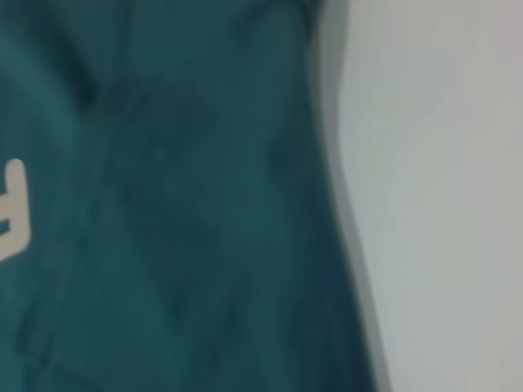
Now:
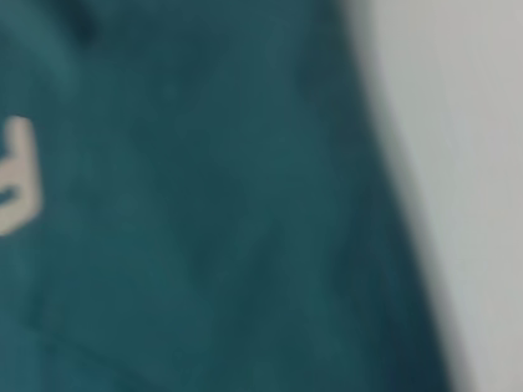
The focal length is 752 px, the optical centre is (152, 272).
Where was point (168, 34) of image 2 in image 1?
[157, 105]
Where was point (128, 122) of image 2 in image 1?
[117, 177]
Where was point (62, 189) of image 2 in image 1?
[53, 230]
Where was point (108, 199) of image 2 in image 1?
[95, 243]
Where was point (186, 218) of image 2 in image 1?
[164, 266]
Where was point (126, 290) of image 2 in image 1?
[107, 324]
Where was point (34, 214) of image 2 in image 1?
[25, 248]
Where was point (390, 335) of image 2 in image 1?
[330, 379]
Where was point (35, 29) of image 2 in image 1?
[36, 84]
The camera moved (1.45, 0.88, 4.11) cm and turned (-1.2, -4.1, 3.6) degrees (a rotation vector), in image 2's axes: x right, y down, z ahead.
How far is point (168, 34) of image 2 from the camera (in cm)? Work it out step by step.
Same point in image 1: (157, 105)
Lens distortion: small
Without the rotation = (157, 105) rotated by (1.2, 4.1, -3.6) degrees = (200, 86)
Parallax in y = 86 - 34 = 52 px
Pixels from centre = 86 - 272 = -186 px
Depth = (focal length * move down - pixels from centre * move ahead) / parallax = (752 * 0.88 - (-186) * 4.11) / 52 = (661.76 - (-764.46)) / 52 = 1426.22 / 52 = 27.4 cm
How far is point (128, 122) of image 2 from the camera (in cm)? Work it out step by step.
Same point in image 1: (117, 177)
Lens distortion: small
Without the rotation = (117, 177) rotated by (1.2, 4.1, -3.6) degrees = (164, 162)
Parallax in y = 162 - 122 = 40 px
Pixels from centre = 162 - 272 = -110 px
Depth = (focal length * move down - pixels from centre * move ahead) / parallax = (752 * 0.88 - (-110) * 4.11) / 40 = (661.76 - (-452.1)) / 40 = 1113.86 / 40 = 27.8 cm
